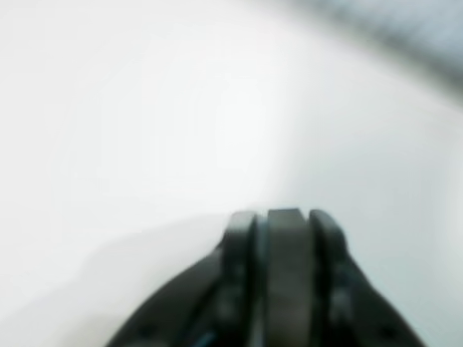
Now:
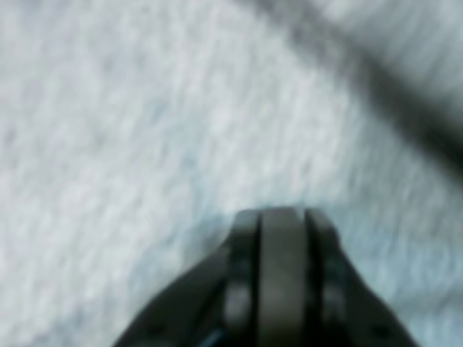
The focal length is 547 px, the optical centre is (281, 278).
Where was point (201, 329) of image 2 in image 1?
on the gripper
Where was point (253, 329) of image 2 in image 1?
moved
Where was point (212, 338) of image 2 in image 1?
on the gripper
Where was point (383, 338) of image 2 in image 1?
on the gripper
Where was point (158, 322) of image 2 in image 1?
on the gripper
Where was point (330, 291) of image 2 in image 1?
on the gripper
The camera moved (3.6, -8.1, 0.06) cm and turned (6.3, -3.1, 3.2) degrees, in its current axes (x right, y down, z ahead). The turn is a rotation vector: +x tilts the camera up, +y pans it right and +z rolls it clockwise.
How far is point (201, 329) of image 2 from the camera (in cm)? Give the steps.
Same point in image 1: it moves with the camera, so can't triangulate
Estimated depth ≈ 8.8 cm
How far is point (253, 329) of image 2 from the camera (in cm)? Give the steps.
Same point in image 1: it moved, so can't triangulate
Estimated depth ≈ 9.2 cm
